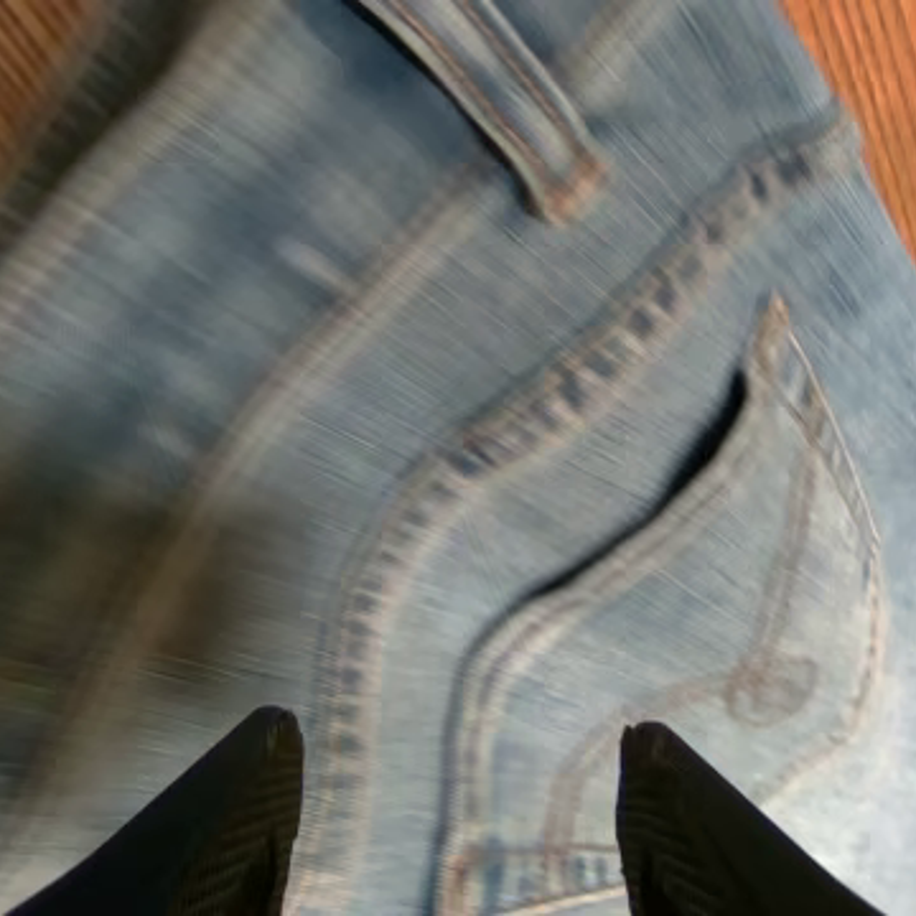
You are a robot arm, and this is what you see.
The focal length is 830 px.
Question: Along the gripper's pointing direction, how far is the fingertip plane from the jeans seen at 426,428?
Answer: 9.0 cm or so.

